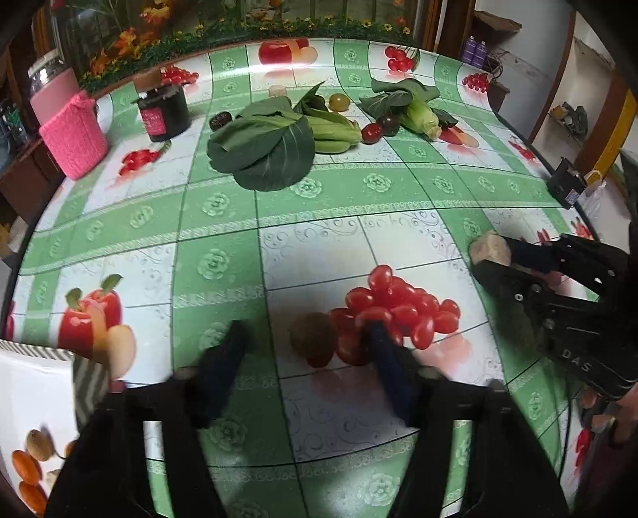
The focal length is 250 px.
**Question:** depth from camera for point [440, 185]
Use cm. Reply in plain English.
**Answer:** Looking through the camera, point [440, 185] is about 19.3 centimetres away.

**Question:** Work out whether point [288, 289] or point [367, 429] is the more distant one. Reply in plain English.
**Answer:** Of point [288, 289] and point [367, 429], the one sitting further away is point [288, 289].

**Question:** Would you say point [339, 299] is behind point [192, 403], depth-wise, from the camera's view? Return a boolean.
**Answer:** true

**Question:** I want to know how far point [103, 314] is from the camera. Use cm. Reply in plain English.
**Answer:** The depth at point [103, 314] is 12.3 centimetres.

